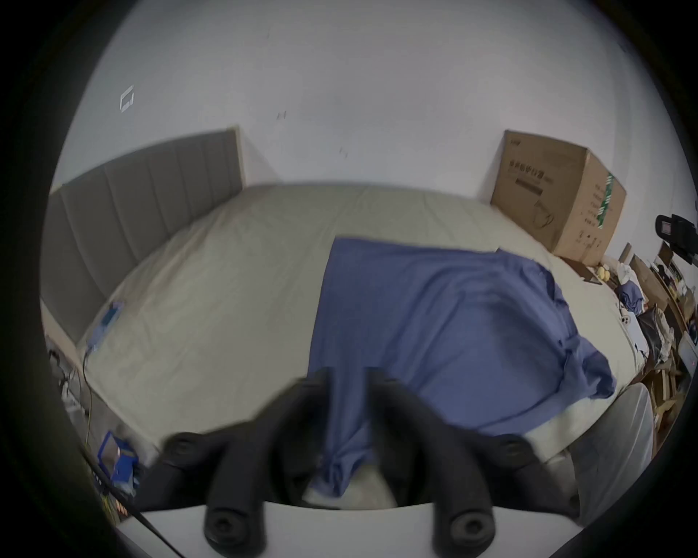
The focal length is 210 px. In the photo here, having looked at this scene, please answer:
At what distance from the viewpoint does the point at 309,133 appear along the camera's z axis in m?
0.890

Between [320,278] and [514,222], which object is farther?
[514,222]

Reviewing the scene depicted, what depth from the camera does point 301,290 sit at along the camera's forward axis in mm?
366

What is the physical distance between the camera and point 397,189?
0.968 m

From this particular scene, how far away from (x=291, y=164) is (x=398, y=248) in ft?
2.895

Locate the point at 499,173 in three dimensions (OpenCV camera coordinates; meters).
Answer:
(0.904, -0.640, 0.914)

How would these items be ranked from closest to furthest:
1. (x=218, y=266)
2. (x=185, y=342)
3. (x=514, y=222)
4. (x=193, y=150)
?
(x=185, y=342)
(x=218, y=266)
(x=193, y=150)
(x=514, y=222)

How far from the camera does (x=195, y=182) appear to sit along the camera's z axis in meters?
0.614

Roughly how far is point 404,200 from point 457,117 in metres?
0.636

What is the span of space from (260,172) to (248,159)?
0.111m

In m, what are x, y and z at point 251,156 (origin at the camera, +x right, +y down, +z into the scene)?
(-0.557, -0.705, 0.955)

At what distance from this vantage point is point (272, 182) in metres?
1.061

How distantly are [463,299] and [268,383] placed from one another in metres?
0.347

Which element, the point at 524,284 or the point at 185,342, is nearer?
the point at 185,342

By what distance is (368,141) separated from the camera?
0.914 metres

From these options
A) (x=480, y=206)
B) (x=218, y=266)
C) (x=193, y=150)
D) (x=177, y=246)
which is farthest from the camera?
(x=480, y=206)

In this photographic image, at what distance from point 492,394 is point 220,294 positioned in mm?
479

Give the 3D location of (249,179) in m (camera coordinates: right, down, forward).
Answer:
(-0.591, -0.596, 1.041)

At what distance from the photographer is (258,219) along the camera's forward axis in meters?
0.616

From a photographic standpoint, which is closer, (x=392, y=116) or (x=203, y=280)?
(x=203, y=280)

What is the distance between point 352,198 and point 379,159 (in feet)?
1.248

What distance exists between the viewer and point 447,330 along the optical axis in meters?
0.295

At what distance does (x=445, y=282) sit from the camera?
1.252ft
